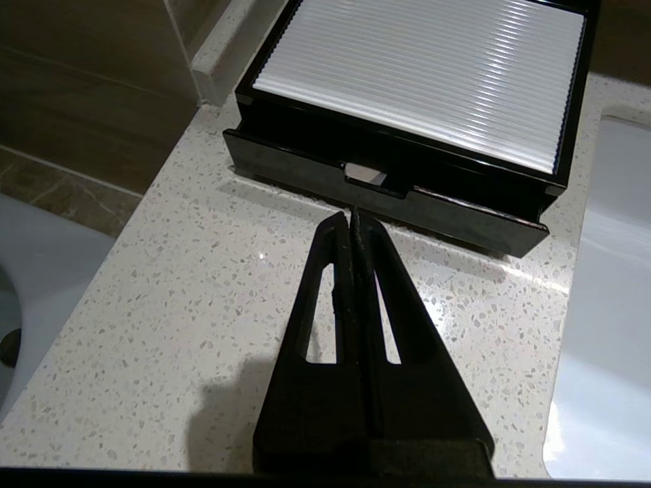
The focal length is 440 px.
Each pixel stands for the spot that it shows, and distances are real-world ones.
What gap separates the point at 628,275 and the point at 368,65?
36.3 centimetres

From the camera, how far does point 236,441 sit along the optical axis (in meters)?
0.27

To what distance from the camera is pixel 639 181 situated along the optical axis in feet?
1.41

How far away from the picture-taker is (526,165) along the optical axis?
26.7 centimetres

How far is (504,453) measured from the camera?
264 millimetres

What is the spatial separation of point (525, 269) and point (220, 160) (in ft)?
0.80

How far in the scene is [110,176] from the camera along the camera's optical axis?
62.1 centimetres

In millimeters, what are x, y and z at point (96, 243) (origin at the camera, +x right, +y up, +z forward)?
(-306, 0, 575)

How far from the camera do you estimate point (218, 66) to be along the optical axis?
341 millimetres

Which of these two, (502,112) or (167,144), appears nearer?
(502,112)

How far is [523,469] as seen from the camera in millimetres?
259

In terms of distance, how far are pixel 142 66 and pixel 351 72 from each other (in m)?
0.18

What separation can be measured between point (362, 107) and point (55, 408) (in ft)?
0.91

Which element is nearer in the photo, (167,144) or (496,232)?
(496,232)

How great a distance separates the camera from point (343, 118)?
280 millimetres

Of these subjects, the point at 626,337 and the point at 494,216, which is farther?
the point at 626,337

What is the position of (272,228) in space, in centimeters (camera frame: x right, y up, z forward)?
(-3.9, 1.2, 32.4)

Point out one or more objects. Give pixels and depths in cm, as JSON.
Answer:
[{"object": "white top panel", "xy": [420, 74], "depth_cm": 29.7}]
